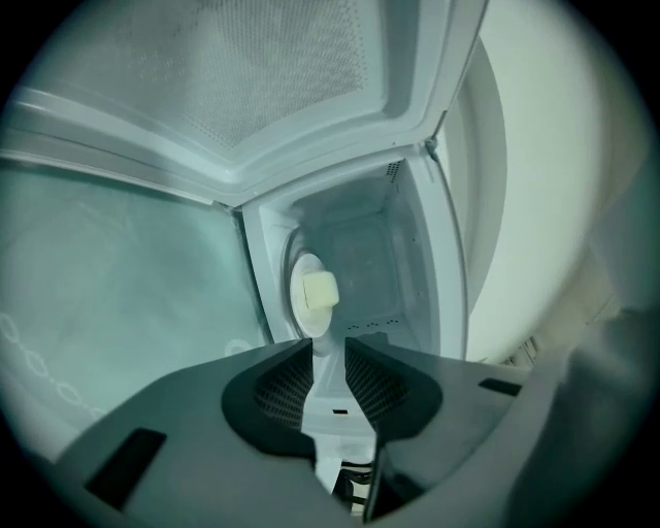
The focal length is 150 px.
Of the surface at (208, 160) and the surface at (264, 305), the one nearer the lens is the surface at (208, 160).
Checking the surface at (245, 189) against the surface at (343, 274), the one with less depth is the surface at (245, 189).
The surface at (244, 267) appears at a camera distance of 196 mm.
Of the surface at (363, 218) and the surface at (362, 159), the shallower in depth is the surface at (362, 159).
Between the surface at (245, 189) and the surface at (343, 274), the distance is 323 mm.
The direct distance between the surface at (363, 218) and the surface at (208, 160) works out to 342 mm.
